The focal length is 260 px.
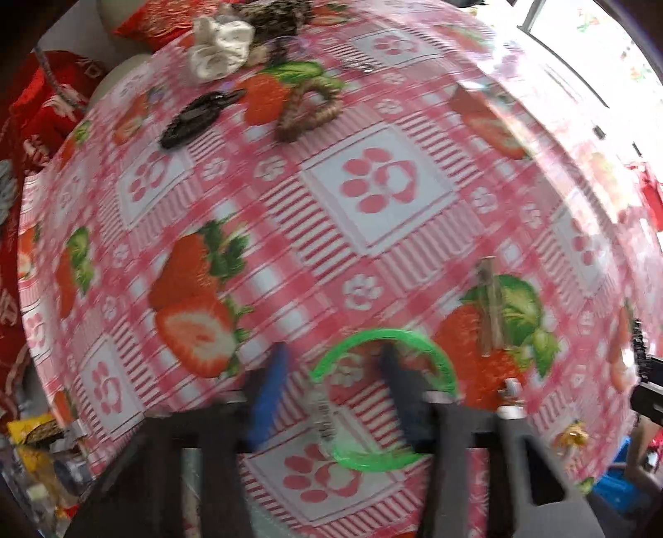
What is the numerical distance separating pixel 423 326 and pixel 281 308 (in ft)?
0.243

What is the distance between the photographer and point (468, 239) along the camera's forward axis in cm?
13.2

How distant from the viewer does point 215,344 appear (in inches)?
5.08

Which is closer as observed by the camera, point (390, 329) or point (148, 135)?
point (390, 329)

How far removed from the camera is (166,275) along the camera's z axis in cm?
13.6

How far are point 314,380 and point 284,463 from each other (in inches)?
2.20

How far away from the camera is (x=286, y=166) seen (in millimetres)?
143

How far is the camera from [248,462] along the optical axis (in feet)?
0.386

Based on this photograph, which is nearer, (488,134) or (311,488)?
(311,488)

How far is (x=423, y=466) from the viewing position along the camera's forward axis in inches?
4.45

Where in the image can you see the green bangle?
(385, 397)

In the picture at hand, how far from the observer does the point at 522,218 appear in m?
0.132

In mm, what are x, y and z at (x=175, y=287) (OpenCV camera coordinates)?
(-97, 3, 135)

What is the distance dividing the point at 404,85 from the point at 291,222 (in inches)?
5.80

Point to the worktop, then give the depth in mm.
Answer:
(518, 103), 148 mm

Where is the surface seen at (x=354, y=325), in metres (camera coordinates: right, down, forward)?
(0.010, 0.022, 0.127)

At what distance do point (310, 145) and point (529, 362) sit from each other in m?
0.194

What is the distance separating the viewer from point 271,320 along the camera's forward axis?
0.425 feet

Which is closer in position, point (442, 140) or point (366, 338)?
point (366, 338)
